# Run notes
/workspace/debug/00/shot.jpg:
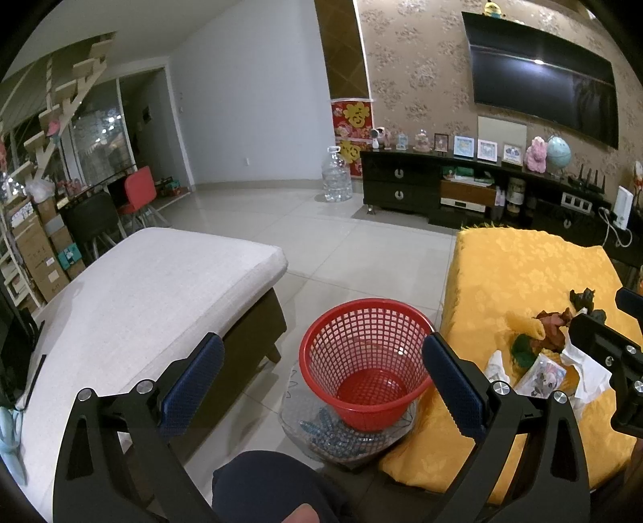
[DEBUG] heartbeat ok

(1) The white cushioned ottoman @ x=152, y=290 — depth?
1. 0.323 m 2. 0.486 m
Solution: 2.
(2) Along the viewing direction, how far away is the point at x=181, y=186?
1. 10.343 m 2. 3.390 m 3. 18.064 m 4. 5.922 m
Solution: 2.
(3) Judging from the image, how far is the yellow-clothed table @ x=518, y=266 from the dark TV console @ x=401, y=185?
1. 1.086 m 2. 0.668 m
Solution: 1.
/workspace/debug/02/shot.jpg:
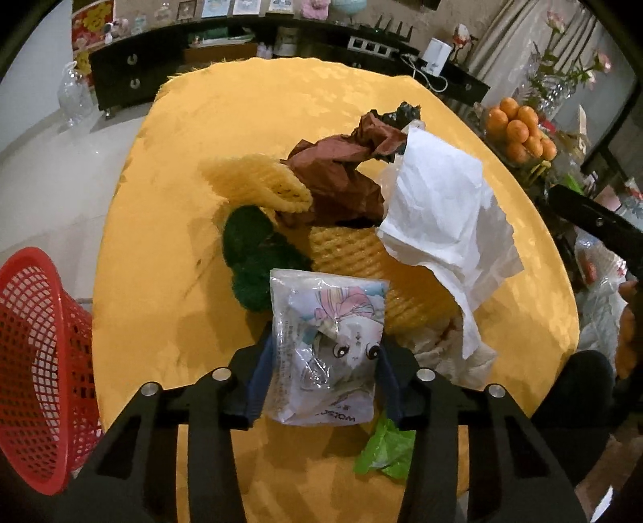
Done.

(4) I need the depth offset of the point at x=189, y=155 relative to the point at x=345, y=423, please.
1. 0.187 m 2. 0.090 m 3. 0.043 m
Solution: 2.
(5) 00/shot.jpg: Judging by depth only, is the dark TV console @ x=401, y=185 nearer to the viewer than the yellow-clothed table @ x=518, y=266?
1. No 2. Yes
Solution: 1.
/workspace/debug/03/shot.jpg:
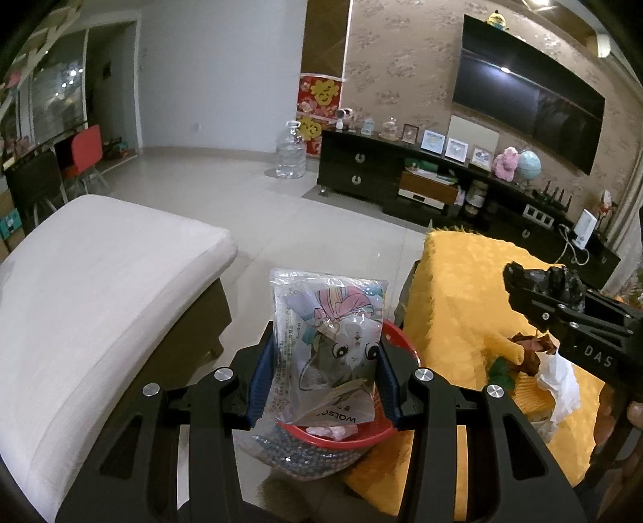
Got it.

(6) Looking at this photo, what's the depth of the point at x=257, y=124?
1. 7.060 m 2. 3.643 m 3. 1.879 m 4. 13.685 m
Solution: 3.
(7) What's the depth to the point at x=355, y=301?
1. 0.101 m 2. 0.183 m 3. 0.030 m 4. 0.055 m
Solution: 1.
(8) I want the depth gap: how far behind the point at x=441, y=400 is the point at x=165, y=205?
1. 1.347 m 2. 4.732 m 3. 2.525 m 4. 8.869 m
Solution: 1.
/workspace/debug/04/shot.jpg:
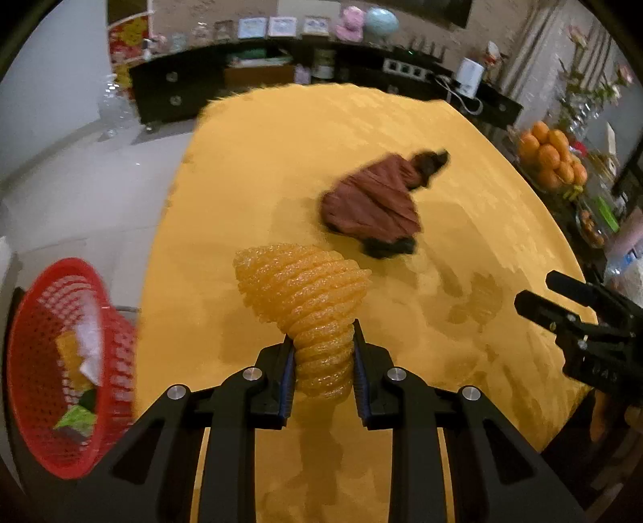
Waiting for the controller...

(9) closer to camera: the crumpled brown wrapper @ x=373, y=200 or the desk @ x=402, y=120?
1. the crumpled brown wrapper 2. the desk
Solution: 1.
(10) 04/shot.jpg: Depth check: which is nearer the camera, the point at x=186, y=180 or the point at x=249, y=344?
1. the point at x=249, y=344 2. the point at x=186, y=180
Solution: 1.
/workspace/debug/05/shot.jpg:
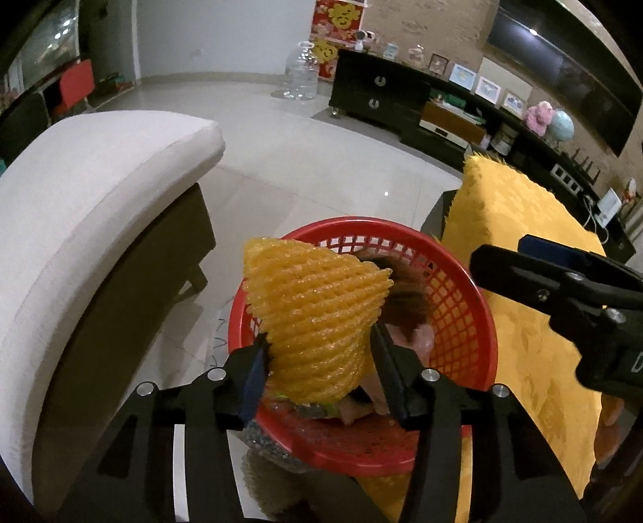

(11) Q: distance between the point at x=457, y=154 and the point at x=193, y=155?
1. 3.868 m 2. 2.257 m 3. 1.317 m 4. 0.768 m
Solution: 3.
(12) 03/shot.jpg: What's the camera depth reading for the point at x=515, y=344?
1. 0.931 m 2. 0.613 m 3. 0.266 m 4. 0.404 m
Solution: 3.
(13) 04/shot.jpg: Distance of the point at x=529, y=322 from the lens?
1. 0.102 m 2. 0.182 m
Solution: 2.
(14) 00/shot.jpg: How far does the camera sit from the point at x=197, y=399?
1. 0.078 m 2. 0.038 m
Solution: 1.
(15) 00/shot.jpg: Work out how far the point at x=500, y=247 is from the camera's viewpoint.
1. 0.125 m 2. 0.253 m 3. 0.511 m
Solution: 3.
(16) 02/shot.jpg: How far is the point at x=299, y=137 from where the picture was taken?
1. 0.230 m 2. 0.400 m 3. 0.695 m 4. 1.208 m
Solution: 1.
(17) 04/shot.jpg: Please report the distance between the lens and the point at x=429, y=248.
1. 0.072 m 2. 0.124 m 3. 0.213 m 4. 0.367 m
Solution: 3.
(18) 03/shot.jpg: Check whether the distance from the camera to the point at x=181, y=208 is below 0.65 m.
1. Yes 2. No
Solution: 2.
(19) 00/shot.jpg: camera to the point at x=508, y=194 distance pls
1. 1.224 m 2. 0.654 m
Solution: 1.
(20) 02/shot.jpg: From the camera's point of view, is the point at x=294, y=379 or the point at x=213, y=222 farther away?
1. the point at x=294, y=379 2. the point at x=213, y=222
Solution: 2.
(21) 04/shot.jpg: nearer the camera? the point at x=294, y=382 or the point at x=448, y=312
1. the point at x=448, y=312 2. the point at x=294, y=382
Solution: 2.
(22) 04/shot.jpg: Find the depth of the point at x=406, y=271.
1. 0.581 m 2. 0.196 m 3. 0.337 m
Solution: 2.
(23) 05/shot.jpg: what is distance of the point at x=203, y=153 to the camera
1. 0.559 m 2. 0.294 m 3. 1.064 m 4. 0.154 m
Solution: 2.
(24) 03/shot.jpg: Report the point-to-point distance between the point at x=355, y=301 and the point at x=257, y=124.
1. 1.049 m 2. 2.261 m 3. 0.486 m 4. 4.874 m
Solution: 2.
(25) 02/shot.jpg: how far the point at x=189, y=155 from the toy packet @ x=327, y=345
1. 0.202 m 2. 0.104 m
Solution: 1.
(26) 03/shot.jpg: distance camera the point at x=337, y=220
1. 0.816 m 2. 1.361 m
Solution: 2.
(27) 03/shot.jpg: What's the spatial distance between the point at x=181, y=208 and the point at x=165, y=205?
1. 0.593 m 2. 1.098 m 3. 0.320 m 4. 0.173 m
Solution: 4.
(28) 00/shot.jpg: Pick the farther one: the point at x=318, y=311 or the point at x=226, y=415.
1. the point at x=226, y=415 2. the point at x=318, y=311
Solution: 2.
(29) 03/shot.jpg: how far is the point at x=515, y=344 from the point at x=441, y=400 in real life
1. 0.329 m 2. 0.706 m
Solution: 1.
